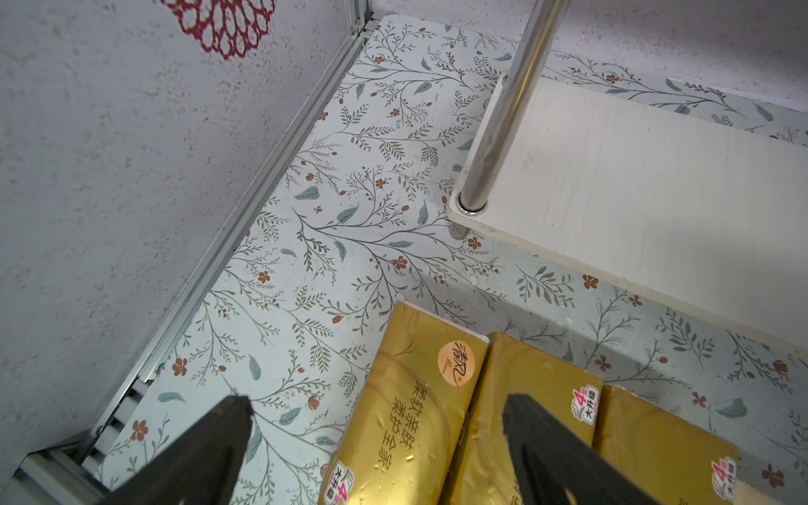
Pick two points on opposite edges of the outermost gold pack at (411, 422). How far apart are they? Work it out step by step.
Physical size: about 7.7 cm
Edges: (357, 400), (456, 441)
Size in the image = sqrt((456 - 357)^2 + (441 - 400)^2) = 107 px
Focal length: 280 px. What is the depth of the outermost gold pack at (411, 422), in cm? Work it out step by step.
Depth = focal length * physical size / size in the image = 280 * 7.7 / 107 = 20.1 cm
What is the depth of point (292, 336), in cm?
30.9
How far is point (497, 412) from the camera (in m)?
0.209
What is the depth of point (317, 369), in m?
0.296
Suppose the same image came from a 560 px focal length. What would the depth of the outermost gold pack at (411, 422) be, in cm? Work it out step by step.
Depth = focal length * physical size / size in the image = 560 * 7.7 / 107 = 40.3 cm
